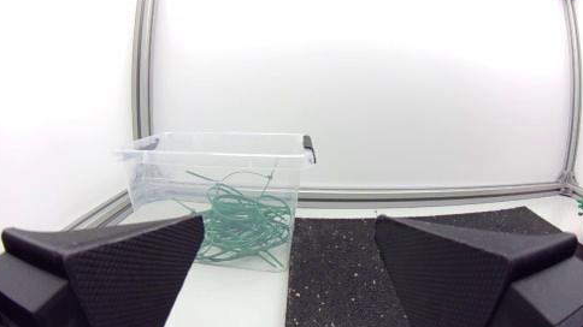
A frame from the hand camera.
Input: Verify: the spot at (64,83) has smaller depth from the camera than the spot at (494,125). (yes/no)
Output: Yes.
Input: Which is farther from the spot the photo was taken from, the spot at (478,203) or the spot at (252,302)?
Output: spot at (478,203)
Input: What is the depth value of the spot at (305,103), in inches?
Output: 23.6
